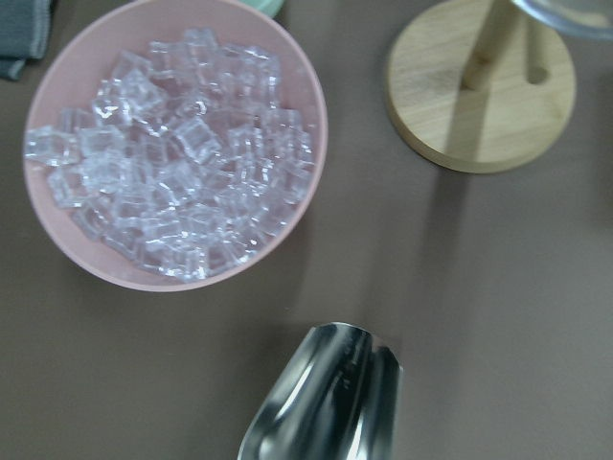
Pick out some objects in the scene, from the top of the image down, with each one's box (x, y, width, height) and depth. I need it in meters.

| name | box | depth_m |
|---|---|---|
| pink bowl | [24, 0, 304, 291] | 0.323 |
| round wooden stand | [387, 0, 189, 172] | 0.344 |
| dark gray cloth | [0, 0, 51, 80] | 0.404 |
| clear plastic ice cube | [183, 28, 35, 36] | 0.330 |
| clear plastic ice cube | [149, 41, 45, 36] | 0.337 |
| clear plastic ice cube | [111, 50, 41, 30] | 0.335 |
| clear plastic ice cube | [117, 69, 51, 51] | 0.337 |
| clear plastic ice cube | [91, 80, 41, 46] | 0.335 |
| clear plastic ice cube | [58, 107, 39, 26] | 0.325 |
| clear plastic ice cube | [173, 117, 49, 47] | 0.333 |
| clear plastic ice cube | [24, 126, 56, 41] | 0.311 |
| clear plastic ice cube | [78, 126, 48, 32] | 0.329 |
| clear plastic ice cube | [80, 154, 46, 41] | 0.327 |
| clear plastic ice cube | [47, 165, 43, 43] | 0.316 |
| clear plastic ice cube | [71, 197, 41, 44] | 0.322 |
| clear plastic ice cube | [103, 218, 41, 43] | 0.322 |

